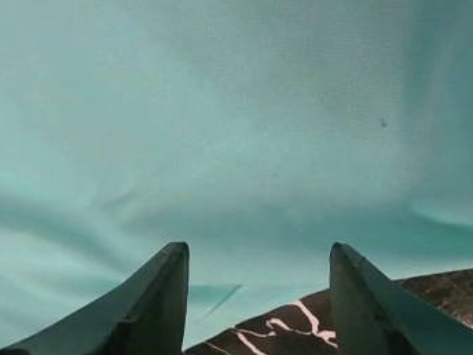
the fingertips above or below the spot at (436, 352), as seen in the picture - above
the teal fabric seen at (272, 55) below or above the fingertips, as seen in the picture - above
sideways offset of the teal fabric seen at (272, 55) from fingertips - 0.5 centimetres right
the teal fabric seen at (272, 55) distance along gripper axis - 7.3 centimetres
